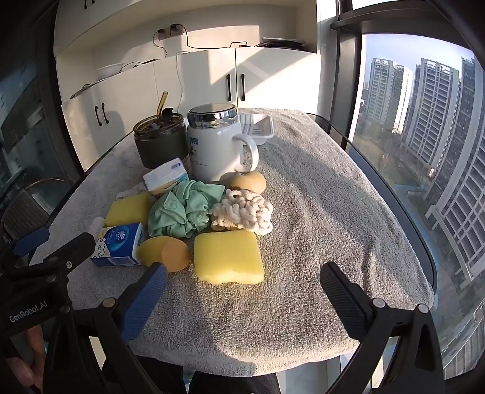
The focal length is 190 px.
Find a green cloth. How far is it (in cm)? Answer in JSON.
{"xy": [181, 212], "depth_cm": 20.2}
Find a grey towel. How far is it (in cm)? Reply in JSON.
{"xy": [280, 323], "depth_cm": 14.8}
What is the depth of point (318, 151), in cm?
39.2
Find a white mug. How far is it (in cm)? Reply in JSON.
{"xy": [216, 138], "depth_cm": 24.4}
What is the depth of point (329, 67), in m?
0.587
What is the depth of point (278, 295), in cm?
17.0
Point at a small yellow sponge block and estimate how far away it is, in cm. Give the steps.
Position in the image: (226, 256)
Opposite edges: (194, 257), (260, 256)
Size in the image = √((260 − 194)² + (257 − 256)²) = 66 px
Actual size ≈ 6.5 cm
Depth = focal length × actual size ÷ size in the image = 190 × 6.5 ÷ 66 = 18.7 cm
